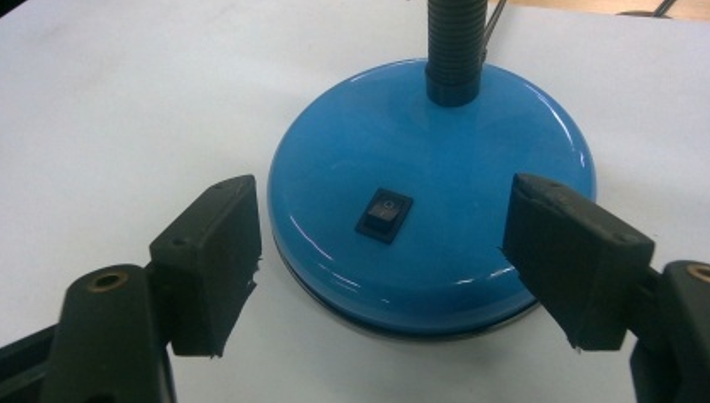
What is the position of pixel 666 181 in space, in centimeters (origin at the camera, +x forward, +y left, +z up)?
(15.8, -13.5, 0.9)

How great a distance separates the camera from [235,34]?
0.281 m

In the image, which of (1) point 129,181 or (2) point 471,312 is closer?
(2) point 471,312

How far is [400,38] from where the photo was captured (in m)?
0.242

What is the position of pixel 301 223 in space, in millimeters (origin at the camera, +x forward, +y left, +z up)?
(147, 21, -9)

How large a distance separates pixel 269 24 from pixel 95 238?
0.627ft

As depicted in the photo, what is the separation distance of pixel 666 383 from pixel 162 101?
280mm

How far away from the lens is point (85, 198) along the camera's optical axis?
21.0cm

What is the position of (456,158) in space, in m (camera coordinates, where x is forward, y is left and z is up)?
(0.152, -0.042, 0.018)

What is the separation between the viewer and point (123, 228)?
0.193m

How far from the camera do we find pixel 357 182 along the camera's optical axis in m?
0.152

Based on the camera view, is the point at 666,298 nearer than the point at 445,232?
Yes

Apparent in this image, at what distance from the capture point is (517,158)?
5.84 inches

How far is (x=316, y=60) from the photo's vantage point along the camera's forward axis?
24.5cm

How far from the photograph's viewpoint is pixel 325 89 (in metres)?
0.227

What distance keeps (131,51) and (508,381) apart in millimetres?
341

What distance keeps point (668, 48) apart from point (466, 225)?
174 mm

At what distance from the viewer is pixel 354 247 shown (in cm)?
13.7

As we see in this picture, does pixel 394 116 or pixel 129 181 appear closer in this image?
pixel 394 116

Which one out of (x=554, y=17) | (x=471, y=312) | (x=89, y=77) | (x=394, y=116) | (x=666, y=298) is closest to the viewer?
(x=666, y=298)

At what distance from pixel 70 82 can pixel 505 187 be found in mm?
326

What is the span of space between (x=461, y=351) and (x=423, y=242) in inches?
1.68

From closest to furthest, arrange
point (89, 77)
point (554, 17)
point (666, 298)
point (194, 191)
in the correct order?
point (666, 298)
point (194, 191)
point (554, 17)
point (89, 77)
